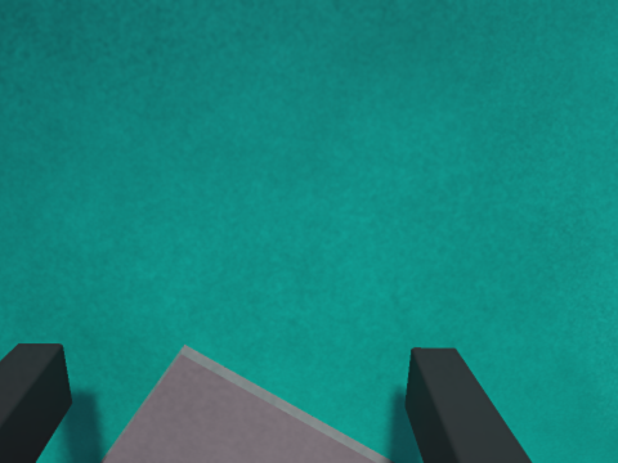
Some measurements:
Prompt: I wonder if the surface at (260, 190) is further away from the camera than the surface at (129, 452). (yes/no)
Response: no

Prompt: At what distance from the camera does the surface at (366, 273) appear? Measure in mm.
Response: approximately 113 mm

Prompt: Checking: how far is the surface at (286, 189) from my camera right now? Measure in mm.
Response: approximately 106 mm

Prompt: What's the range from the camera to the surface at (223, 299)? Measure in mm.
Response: approximately 115 mm

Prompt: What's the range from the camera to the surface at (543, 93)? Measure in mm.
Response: approximately 100 mm

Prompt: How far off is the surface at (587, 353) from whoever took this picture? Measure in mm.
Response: approximately 122 mm

